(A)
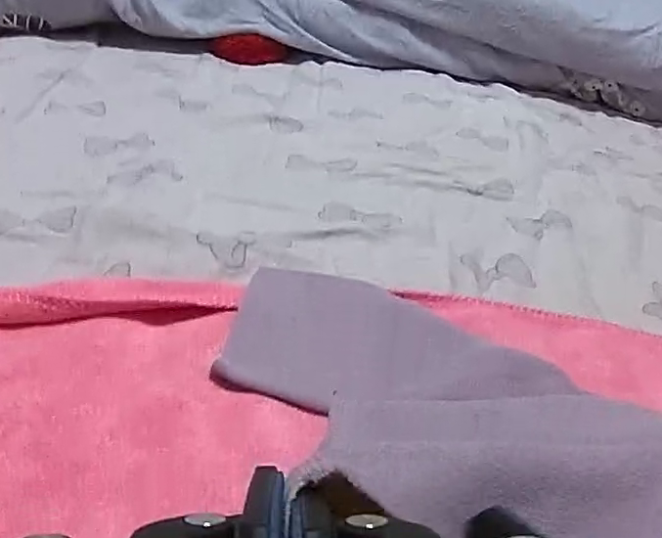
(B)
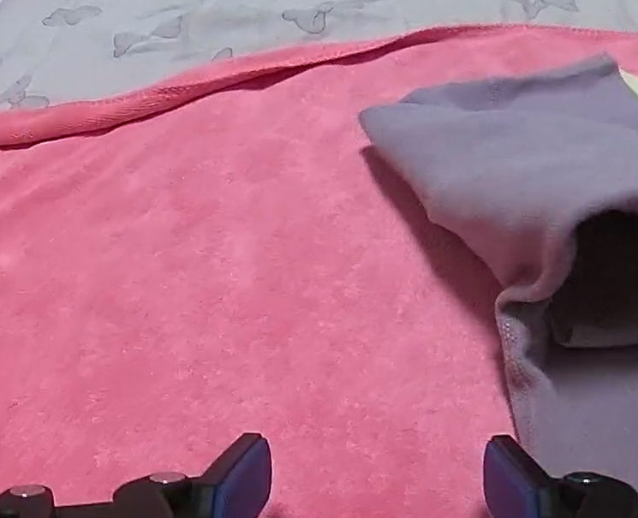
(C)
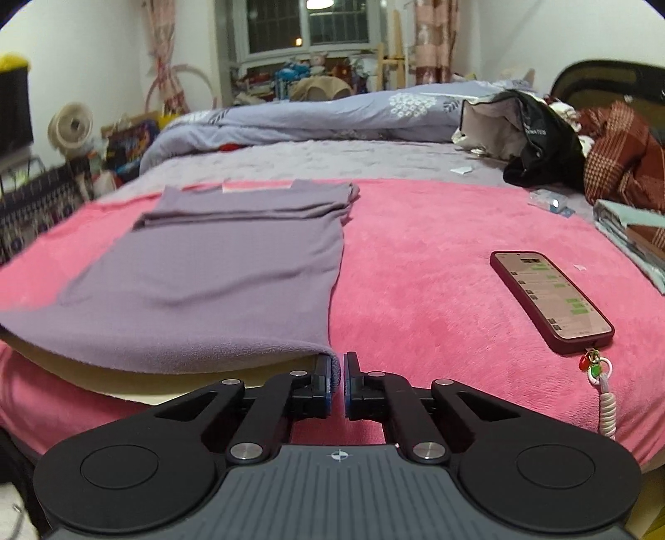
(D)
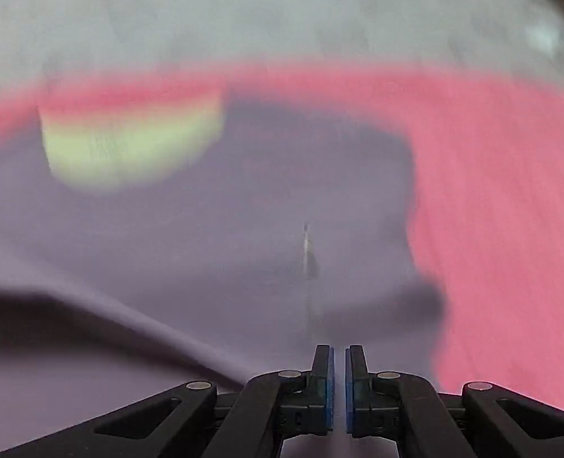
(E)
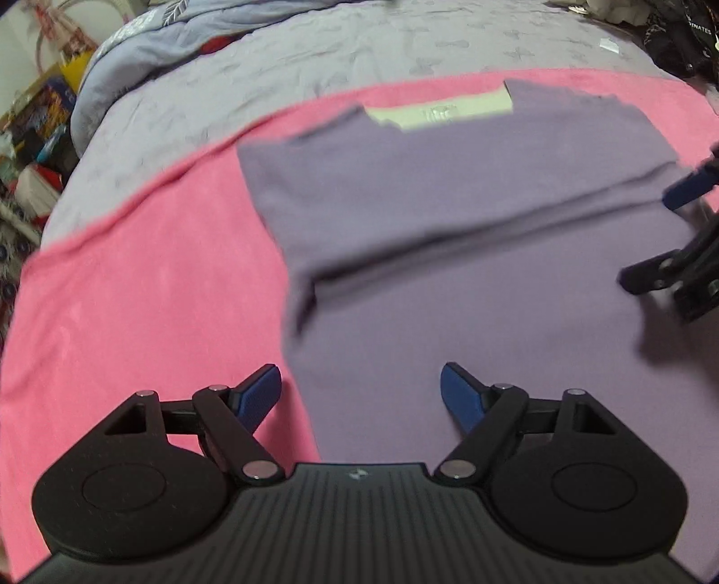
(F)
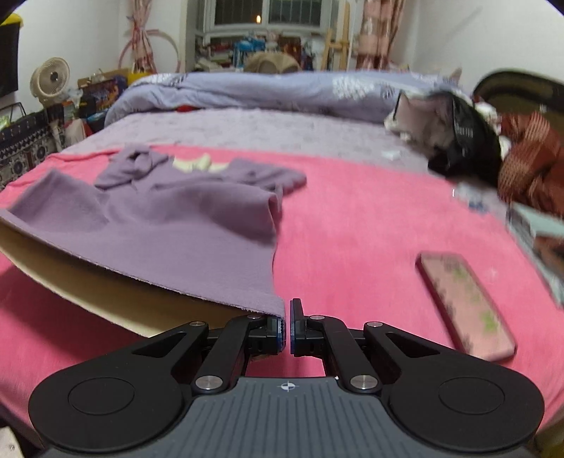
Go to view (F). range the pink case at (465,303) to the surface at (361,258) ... 13 centimetres
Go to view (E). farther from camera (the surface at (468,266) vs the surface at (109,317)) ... The surface at (109,317)
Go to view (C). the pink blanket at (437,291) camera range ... 27 centimetres
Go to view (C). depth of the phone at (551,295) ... 24 centimetres
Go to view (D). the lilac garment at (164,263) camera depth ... 21 centimetres
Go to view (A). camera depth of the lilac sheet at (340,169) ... 53 centimetres
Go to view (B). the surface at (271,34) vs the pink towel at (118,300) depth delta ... 13 centimetres
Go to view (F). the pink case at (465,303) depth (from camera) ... 22 centimetres
